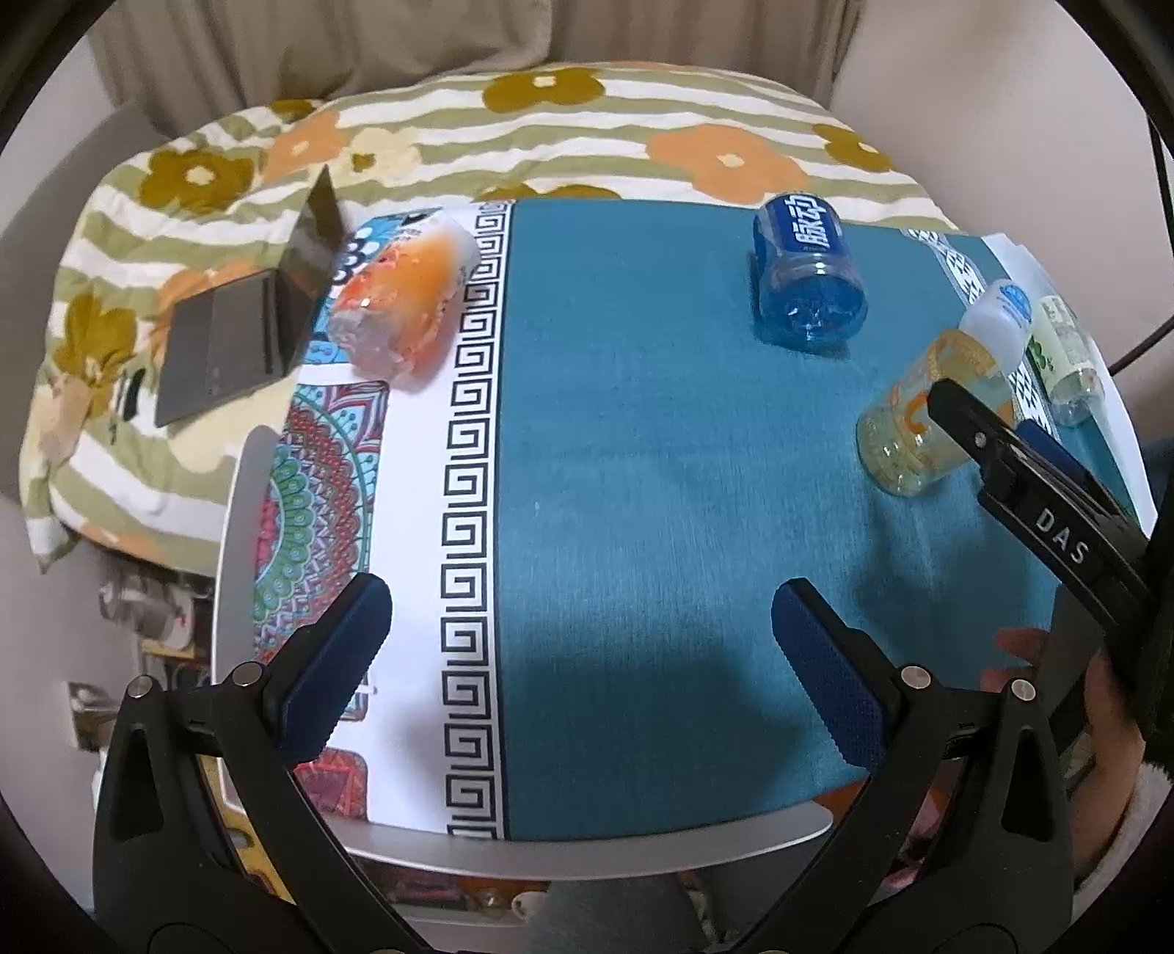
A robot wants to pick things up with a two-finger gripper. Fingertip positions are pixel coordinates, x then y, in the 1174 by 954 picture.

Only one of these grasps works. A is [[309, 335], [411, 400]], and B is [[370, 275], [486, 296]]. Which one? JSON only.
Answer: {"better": "B", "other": "slips"}

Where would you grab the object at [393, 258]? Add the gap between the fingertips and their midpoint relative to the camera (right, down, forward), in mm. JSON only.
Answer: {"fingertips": [[325, 346], [466, 302]], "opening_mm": 82, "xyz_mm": [-101, -67, 219]}

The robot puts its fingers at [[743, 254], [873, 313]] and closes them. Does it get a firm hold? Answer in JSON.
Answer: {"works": true}

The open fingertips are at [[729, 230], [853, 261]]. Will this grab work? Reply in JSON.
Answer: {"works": true}

